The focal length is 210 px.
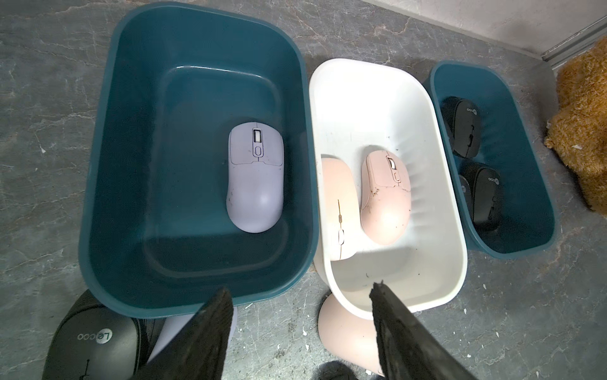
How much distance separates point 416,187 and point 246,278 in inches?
8.97

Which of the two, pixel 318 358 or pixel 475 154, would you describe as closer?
pixel 318 358

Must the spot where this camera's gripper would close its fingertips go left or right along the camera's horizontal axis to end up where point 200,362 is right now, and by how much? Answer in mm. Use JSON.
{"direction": "left", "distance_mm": 34}

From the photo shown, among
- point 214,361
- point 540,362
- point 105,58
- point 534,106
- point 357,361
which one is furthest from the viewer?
point 534,106

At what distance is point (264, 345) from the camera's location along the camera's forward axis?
0.676 feet

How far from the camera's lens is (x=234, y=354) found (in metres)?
0.198

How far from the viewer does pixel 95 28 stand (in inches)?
9.18

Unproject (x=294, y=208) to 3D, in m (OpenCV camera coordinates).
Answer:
(-0.008, 0.027, 0.220)

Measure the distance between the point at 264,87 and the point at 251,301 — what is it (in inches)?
8.77

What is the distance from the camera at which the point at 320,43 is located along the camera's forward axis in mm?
319

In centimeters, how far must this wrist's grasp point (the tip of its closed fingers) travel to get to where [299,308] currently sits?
14.9

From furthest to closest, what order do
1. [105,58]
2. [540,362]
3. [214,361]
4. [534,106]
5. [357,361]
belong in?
[534,106] > [540,362] > [105,58] > [357,361] > [214,361]

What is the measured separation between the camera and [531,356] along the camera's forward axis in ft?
0.966

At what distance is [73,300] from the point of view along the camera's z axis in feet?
0.582

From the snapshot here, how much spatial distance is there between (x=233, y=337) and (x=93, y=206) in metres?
0.155

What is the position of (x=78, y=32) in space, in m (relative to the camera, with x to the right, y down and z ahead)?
(-0.241, -0.149, 0.227)

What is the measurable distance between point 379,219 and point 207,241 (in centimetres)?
18.6

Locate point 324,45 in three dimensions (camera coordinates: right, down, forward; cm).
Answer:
(3.2, -19.2, 32.1)

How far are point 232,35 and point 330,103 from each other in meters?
0.134

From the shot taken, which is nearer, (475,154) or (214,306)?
(214,306)

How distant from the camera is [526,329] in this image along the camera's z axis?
303 millimetres

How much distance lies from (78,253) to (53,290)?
8.7 cm

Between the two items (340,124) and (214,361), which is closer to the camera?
(214,361)

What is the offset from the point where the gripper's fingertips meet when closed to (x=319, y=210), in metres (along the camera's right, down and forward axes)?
(0.014, -0.026, 0.093)

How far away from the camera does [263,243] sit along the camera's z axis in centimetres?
22.4

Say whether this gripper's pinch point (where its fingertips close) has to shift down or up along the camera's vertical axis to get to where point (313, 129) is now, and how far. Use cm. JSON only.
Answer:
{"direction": "up", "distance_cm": 9.7}

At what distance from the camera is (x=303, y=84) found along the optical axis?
0.211 metres
